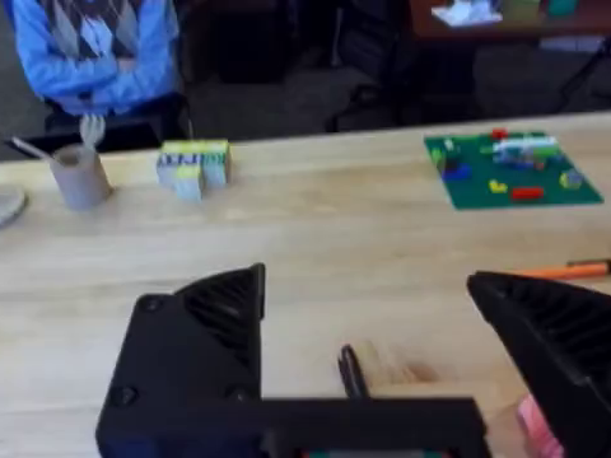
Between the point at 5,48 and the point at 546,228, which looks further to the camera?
the point at 5,48

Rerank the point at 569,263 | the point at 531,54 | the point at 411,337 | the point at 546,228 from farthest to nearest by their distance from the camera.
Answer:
1. the point at 531,54
2. the point at 546,228
3. the point at 569,263
4. the point at 411,337

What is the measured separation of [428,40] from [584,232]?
897mm

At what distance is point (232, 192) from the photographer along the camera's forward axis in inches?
21.72

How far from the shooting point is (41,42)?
1233 mm

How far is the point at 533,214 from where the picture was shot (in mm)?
512

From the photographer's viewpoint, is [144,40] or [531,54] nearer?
[144,40]

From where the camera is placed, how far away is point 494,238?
486 millimetres

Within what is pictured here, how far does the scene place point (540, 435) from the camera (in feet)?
1.07

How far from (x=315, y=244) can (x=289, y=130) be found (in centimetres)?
177.7

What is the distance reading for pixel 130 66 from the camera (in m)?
1.32

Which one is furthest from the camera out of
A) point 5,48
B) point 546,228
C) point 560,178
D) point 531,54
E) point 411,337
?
point 5,48

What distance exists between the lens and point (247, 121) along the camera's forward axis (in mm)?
2262

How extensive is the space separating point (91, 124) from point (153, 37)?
2.728ft

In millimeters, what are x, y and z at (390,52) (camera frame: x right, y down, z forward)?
(315, -665, 1792)

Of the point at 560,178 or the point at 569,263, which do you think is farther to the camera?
the point at 560,178

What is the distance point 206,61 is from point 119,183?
224.6cm

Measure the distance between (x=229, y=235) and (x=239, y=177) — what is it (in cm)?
10.6

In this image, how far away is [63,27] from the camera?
4.090 feet

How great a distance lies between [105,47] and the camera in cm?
128.8

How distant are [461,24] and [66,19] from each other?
1.07m

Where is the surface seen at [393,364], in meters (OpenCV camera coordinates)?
(0.071, 0.110, 0.381)

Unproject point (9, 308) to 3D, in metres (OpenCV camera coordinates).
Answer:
(-0.287, 0.077, 0.427)
